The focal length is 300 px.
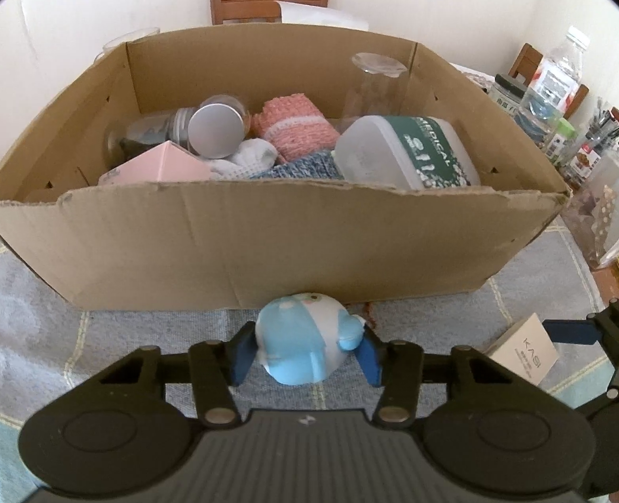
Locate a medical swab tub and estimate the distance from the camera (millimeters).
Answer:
[409, 151], 133 millimeters

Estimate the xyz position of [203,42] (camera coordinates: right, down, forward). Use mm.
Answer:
(-92, -183, 198)

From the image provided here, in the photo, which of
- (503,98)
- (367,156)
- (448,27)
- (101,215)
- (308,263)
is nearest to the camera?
(101,215)

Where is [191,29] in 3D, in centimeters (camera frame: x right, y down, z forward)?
(-10.0, -19.1, 18.6)

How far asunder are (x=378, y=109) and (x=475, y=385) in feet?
0.71

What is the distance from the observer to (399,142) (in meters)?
0.13

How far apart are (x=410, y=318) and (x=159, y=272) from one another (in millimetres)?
143

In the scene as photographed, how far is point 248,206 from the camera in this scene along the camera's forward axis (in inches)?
3.36

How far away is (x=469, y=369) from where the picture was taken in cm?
7.5

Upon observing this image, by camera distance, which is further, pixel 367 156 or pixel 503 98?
pixel 503 98

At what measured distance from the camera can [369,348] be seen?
4.38 inches

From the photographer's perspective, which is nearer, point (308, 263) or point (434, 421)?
point (434, 421)

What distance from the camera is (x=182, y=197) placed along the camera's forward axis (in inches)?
3.08

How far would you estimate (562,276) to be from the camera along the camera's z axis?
0.676 ft

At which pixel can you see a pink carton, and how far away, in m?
(160, 167), 0.133 m

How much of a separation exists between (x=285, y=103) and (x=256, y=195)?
0.637 ft

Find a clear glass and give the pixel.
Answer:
(374,84)

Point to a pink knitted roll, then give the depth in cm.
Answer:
[295,129], 21.5 cm

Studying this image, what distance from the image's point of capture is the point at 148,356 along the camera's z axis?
82 millimetres

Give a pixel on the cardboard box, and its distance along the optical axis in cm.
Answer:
(251, 246), 10.5 cm

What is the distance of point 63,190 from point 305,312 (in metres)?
0.16

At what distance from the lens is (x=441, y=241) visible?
11.5 centimetres
